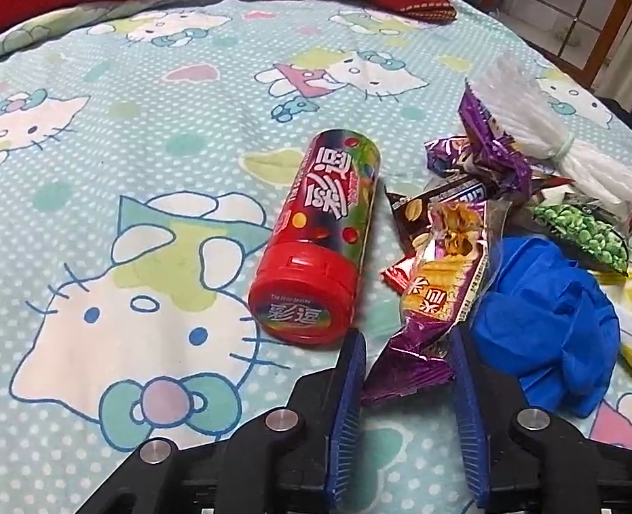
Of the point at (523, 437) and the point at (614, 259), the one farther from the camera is the point at (614, 259).
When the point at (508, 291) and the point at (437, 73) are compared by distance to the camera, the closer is the point at (508, 291).
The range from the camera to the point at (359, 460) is 11 centimeters.
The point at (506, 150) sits 16 centimeters from the camera.
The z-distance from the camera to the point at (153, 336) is 14 centimeters.
